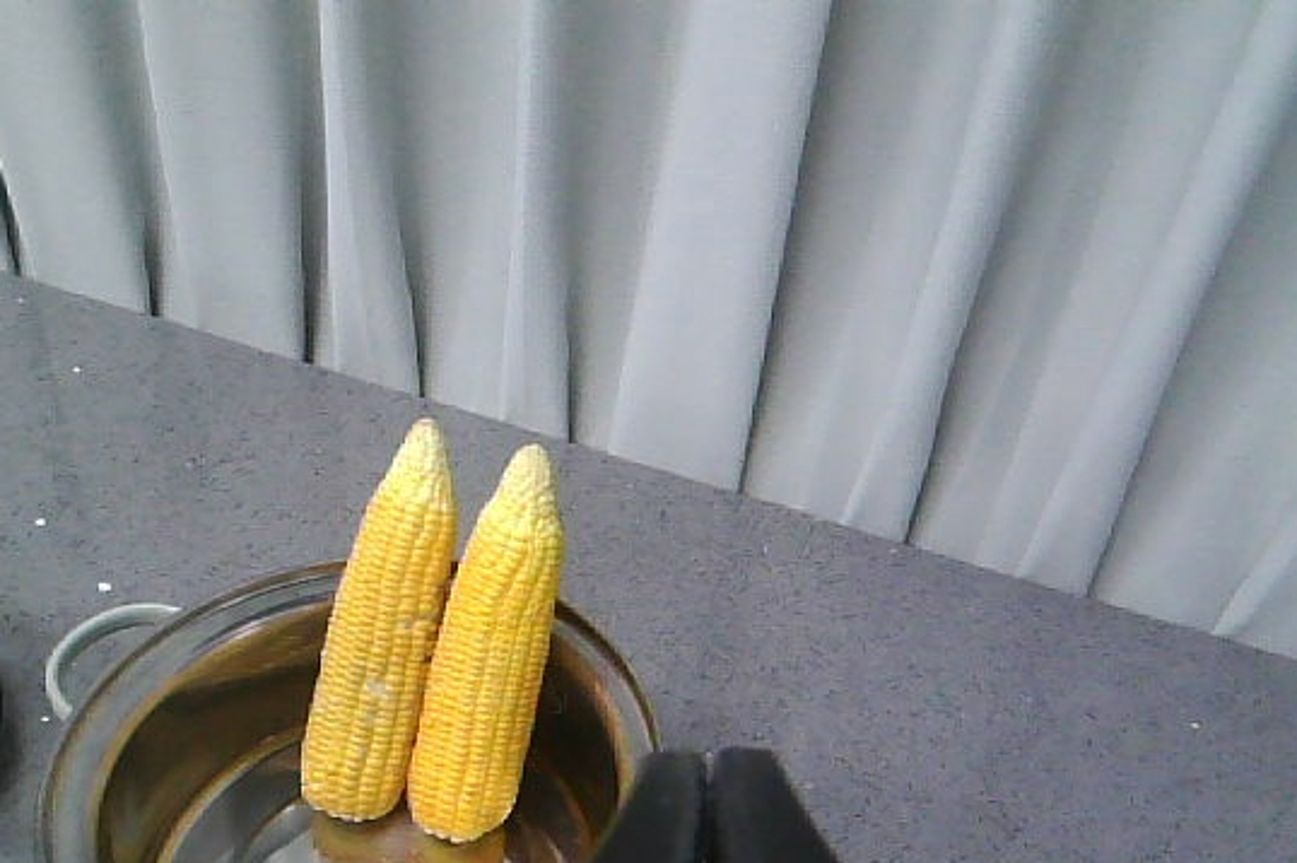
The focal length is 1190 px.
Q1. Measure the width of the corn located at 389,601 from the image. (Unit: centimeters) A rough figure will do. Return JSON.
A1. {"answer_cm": 4}

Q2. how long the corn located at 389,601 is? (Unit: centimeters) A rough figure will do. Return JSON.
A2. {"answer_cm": 18}

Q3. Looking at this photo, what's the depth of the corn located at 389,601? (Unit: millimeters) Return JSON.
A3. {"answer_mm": 511}

